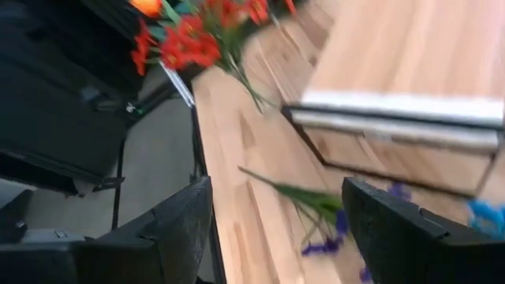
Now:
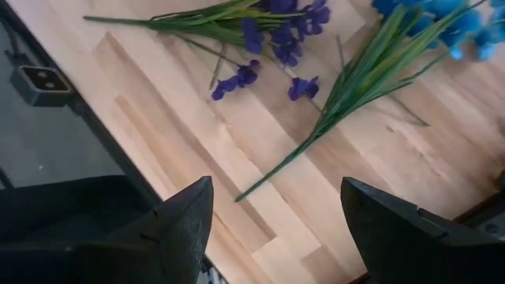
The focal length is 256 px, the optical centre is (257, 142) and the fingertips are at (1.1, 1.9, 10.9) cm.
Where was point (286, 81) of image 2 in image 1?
[360, 263]
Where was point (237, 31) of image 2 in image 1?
[332, 213]
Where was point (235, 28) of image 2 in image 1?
[332, 211]
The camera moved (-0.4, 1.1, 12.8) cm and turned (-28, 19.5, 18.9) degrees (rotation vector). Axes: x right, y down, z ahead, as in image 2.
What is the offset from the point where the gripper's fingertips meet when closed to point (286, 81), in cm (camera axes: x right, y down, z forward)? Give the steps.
Match in image 1: (360, 263)
Lens distortion: small
Corrected for the turn = (360, 263) rotated by (28, -19.5, -18.9) degrees = (273, 107)
Shift in y = 107 - 81 = 26 px
Pixels from centre = 107 - 142 = -35 px
Depth = (focal length * move down - pixels from centre * move ahead) / shift = (256 * 1.1 - (-35) * 12.8) / 26 = (281.6 - (-448)) / 26 = 729.6 / 26 = 28.1 cm
Right of the camera = (x - centre x) * depth / focal length = (286 - 257) * 28.1 / 256 = 3.2 cm
Down from the camera = (y - centre y) * depth / focal length = (81 - 142) * 28.1 / 256 = -6.7 cm
Offset = (right, down, depth) - fingertips = (3.2, -6.7, 28.1) - (1.1, 1.9, 10.9) = (2.1, -8.6, 17.2) cm
Is that point where the fingertips would close? no
